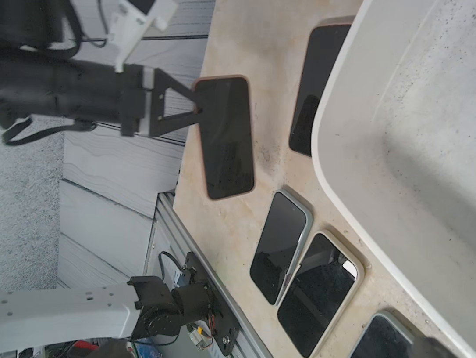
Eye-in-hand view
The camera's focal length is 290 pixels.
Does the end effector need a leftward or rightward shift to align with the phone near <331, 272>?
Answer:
right
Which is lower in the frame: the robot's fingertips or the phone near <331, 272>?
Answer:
the robot's fingertips
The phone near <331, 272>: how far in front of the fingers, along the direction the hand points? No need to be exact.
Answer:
around 8 inches
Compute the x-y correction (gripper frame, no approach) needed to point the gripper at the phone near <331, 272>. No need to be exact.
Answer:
right: 3 inches, down: 7 inches
